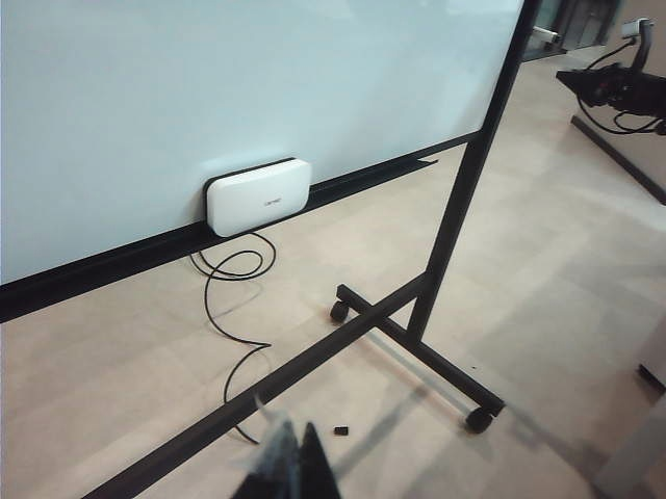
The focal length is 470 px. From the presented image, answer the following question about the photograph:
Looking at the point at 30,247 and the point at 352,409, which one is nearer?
the point at 30,247

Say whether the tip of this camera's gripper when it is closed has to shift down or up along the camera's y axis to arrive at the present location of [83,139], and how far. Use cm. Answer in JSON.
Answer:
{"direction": "up", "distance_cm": 12.3}

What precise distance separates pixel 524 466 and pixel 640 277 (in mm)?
1090

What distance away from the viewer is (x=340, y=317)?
1346 millimetres

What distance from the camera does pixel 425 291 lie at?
1112 mm

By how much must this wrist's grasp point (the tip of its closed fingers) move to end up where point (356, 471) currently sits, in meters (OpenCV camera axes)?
(0.040, 0.433, 0.916)

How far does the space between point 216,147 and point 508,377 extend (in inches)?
43.64

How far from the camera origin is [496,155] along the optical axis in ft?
8.61

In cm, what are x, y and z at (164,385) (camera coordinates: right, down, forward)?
(-41.8, 31.8, 112.0)

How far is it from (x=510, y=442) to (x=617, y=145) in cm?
229.0

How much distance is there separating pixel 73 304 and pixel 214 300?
14.52 inches

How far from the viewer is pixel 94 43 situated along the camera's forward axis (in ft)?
1.09

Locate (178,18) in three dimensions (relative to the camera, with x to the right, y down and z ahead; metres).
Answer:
(-0.127, -0.181, 0.368)

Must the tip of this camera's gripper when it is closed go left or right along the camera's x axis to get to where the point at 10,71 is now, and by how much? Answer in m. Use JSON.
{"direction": "left", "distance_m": 0.206}

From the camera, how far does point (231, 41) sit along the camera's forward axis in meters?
0.41

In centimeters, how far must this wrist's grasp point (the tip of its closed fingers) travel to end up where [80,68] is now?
34.2

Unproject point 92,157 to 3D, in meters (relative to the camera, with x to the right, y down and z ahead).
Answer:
(-0.197, -0.073, 0.374)

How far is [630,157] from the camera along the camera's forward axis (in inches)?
104.16

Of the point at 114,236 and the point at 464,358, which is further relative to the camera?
the point at 464,358

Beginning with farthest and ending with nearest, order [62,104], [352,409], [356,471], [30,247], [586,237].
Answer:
[586,237] > [352,409] > [356,471] > [30,247] > [62,104]

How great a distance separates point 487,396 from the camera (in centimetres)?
110.5

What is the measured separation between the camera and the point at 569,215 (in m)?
2.15

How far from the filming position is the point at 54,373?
1.11 metres

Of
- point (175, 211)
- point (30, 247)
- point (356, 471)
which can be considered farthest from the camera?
point (356, 471)

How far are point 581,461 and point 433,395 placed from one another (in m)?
0.36

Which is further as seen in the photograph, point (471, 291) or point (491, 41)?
point (471, 291)

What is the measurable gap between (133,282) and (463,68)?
1.10 m
